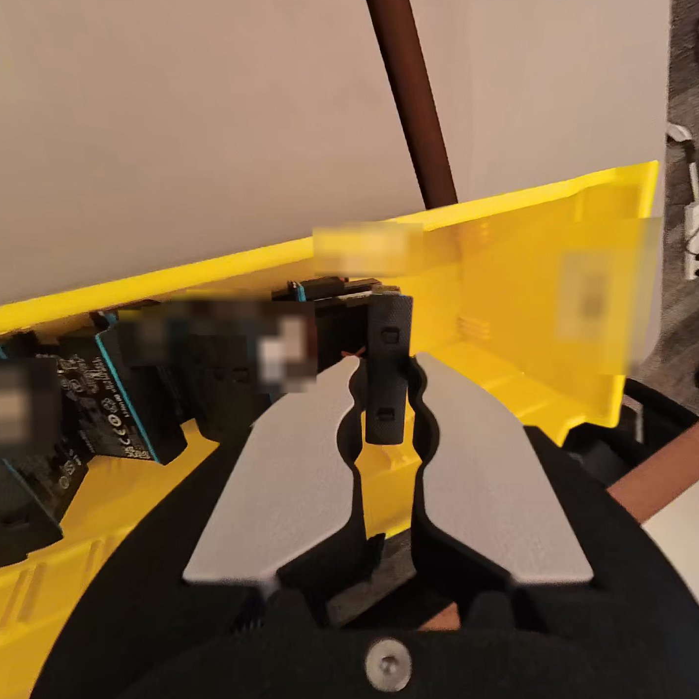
### How distant is the black battery at 388,374 from the yellow bin at 493,282 in meters? Reply in plain English.
The distance from the yellow bin at 493,282 to the black battery at 388,374 is 0.104 m.

### Tell me the distance between the surface at 392,425 and the surface at 285,662. Measure in meters. Reply in plain English.
A straight line from the surface at 392,425 to the surface at 285,662 would be 0.096 m long.

### For this image, determine the depth of the yellow bin at 493,282. Measure in meters. Reply in plain English.
Looking through the camera, the yellow bin at 493,282 is about 0.207 m away.

